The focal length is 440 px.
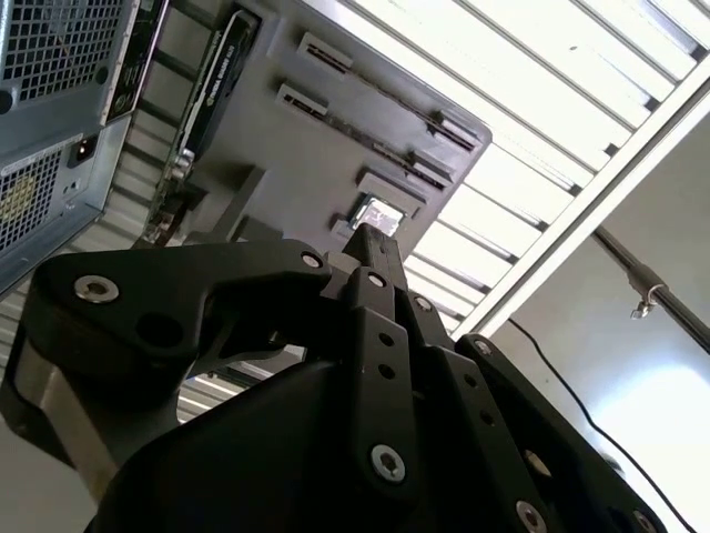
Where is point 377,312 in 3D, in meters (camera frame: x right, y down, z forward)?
(0.006, 0.011, 0.105)

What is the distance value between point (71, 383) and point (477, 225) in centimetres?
35.7

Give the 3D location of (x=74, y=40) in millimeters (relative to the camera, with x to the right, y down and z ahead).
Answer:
(-137, -111, 214)

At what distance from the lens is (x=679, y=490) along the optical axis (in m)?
1.935

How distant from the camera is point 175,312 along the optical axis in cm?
7.4

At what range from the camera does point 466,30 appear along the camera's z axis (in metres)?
0.304

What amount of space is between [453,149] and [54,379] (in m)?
0.312

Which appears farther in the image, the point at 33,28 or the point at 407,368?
the point at 33,28

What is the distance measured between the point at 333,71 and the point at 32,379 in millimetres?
278

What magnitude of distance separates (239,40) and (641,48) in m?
0.279

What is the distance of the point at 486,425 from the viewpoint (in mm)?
78

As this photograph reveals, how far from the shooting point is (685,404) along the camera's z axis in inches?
64.12

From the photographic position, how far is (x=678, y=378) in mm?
1554

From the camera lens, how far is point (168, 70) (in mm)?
323

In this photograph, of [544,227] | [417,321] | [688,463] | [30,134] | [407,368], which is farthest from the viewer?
[688,463]

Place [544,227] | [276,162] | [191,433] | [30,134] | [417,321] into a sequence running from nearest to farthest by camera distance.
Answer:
1. [191,433]
2. [417,321]
3. [30,134]
4. [276,162]
5. [544,227]

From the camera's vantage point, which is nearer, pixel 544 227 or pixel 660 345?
pixel 544 227

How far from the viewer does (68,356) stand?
0.217 ft

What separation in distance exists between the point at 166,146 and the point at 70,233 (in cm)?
10.0

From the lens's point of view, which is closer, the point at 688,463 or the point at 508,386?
the point at 508,386

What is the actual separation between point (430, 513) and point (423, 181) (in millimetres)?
305

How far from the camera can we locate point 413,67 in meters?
0.317

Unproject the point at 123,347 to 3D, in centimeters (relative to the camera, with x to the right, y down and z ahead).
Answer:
(-3.4, 1.2, 6.4)
